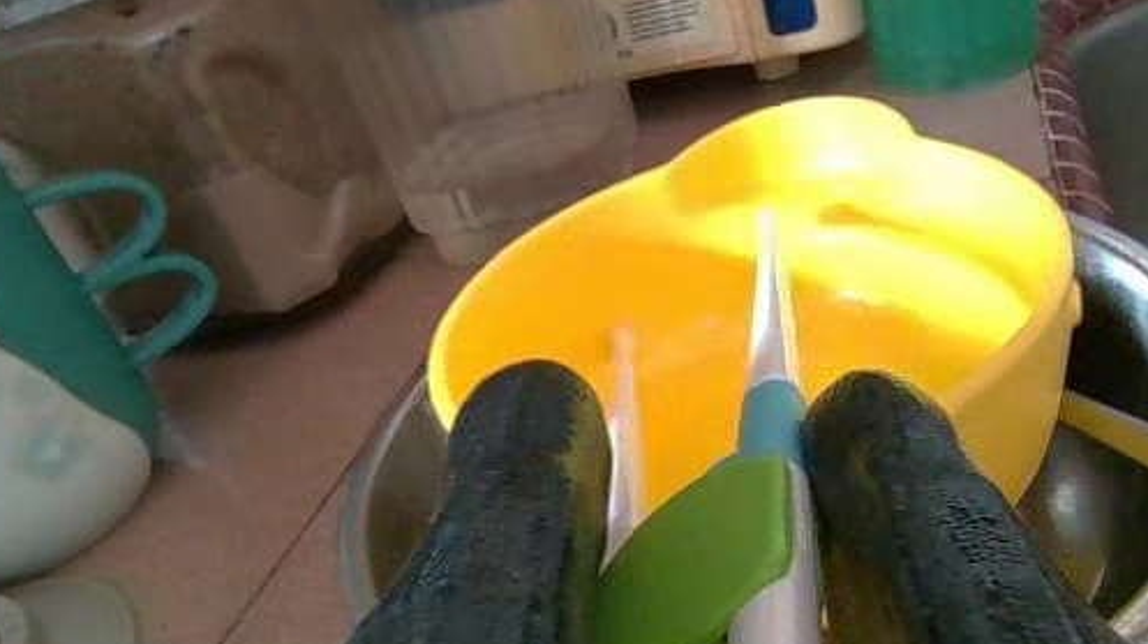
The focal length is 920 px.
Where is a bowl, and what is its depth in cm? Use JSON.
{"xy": [922, 248], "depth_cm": 18.8}
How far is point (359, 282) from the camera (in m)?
0.340
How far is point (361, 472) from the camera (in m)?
0.193
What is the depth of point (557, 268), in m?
0.199
